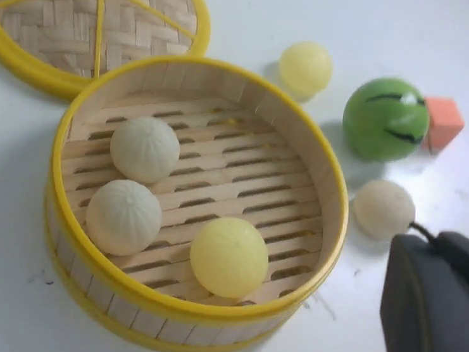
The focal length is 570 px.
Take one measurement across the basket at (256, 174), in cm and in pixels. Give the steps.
Physical size ~ 21.0 cm
Edges: (48, 182), (345, 231)
Size in pixels = sqrt((345 - 48)**2 + (231 - 182)**2) = 301 px
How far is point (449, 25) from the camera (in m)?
0.73
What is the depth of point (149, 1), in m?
0.55
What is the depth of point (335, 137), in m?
0.56
